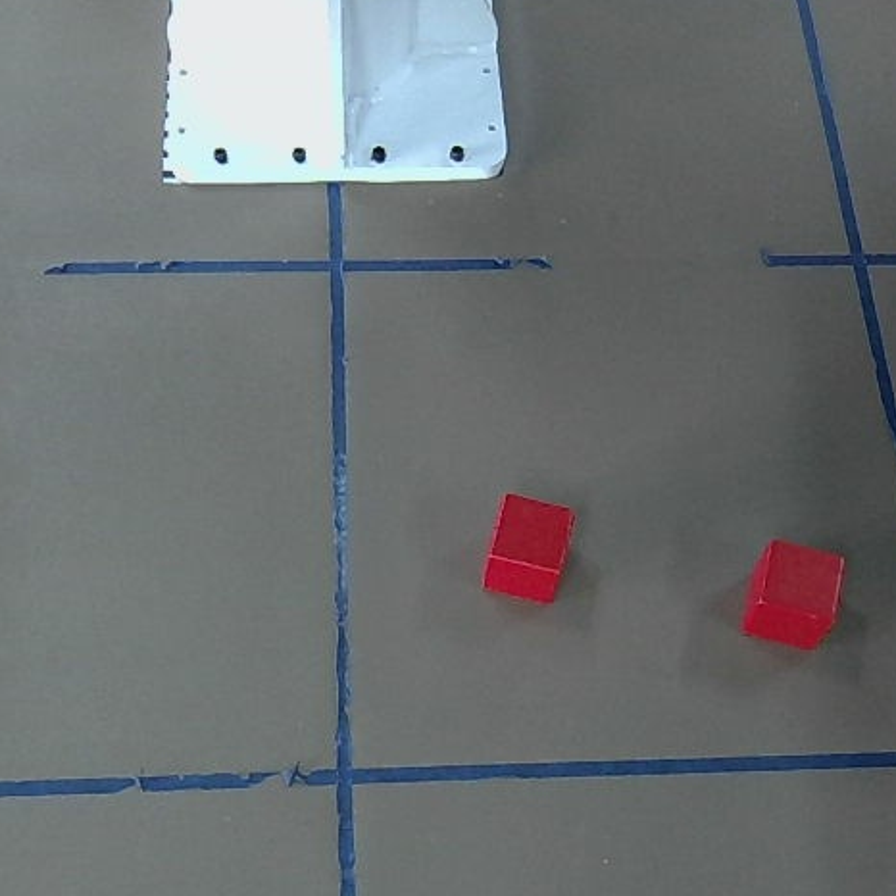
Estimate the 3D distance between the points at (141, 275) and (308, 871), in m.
0.464
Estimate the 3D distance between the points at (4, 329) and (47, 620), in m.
0.236
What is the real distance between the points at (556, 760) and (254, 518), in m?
0.264
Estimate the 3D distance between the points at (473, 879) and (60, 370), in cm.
46.7
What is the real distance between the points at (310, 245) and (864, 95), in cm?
47.8
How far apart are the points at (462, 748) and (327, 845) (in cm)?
10.5
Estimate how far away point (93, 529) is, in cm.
89.7
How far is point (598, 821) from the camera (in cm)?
82.9
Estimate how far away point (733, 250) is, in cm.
101.7
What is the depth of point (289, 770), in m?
0.836
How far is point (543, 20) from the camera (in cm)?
111.3
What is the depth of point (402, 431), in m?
0.941
